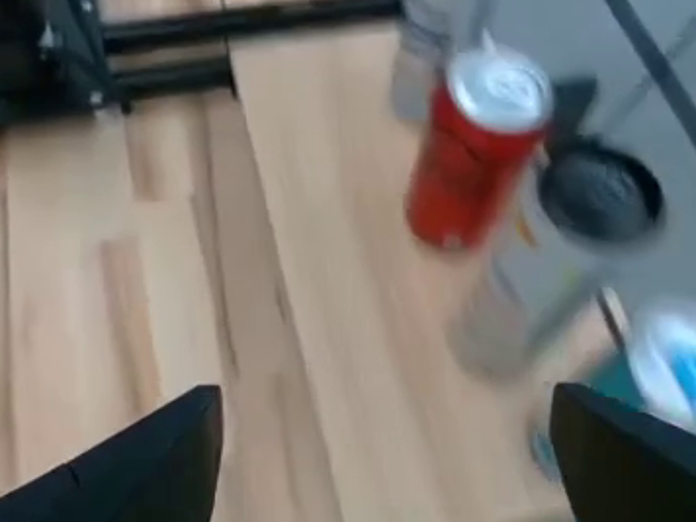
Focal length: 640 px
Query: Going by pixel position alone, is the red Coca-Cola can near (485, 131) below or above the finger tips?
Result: above
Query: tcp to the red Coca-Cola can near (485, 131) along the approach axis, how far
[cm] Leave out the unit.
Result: 23.3
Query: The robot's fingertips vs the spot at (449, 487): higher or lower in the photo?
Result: higher
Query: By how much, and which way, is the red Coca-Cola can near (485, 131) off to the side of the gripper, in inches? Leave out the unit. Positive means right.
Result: 2.6
